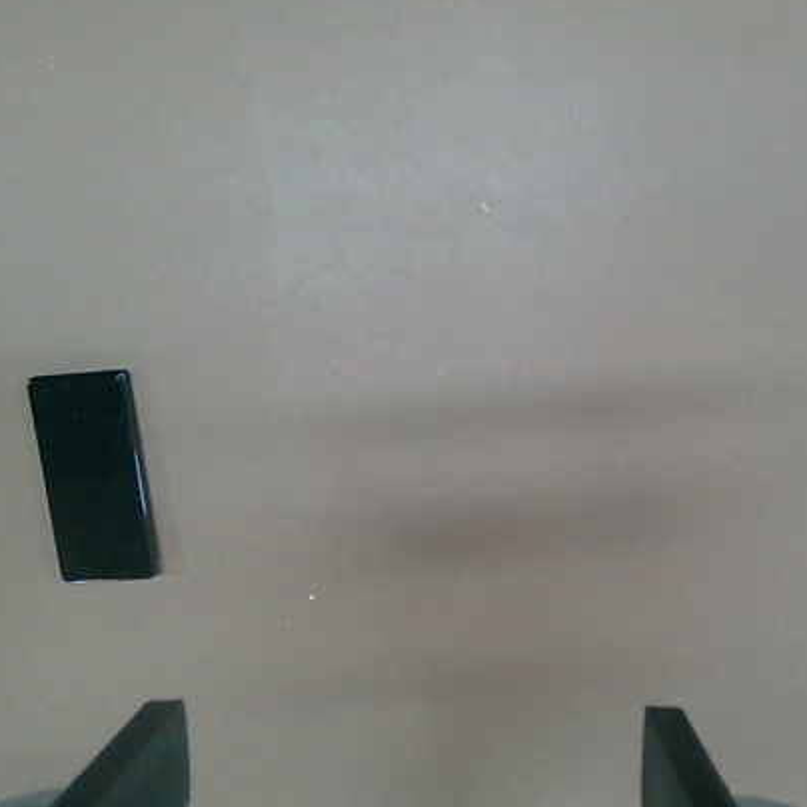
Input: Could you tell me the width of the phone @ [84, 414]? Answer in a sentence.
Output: Measured across, the phone @ [84, 414] comes to 75 mm.
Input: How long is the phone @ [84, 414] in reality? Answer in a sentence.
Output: The true length of the phone @ [84, 414], not its pixel size, is 155 mm.
